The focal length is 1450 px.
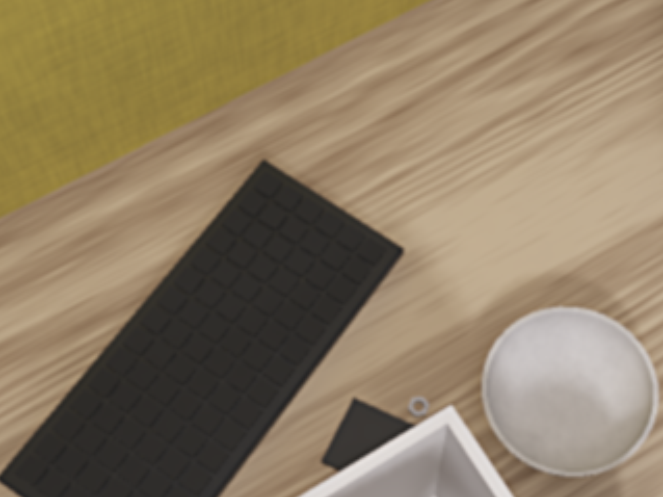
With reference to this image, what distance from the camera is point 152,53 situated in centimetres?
103.0

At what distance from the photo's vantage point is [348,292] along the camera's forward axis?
3.465 feet

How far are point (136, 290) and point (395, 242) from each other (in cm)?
19.4

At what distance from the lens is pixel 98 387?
103.0cm

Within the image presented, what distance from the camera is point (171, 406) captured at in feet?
3.358

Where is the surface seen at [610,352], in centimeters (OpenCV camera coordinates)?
(20.2, 7.6, 103.5)

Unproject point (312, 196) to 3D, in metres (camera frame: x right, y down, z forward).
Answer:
(-0.014, -0.039, 1.092)

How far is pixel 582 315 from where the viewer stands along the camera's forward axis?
1.028 meters

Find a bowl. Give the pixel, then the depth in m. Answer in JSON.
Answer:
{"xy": [570, 391], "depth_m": 1.034}

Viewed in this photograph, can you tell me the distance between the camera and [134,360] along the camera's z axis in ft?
3.406

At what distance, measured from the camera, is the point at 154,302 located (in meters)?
1.059

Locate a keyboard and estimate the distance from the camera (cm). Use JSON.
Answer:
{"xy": [200, 373], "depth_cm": 103.3}

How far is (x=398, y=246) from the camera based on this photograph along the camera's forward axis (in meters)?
1.074
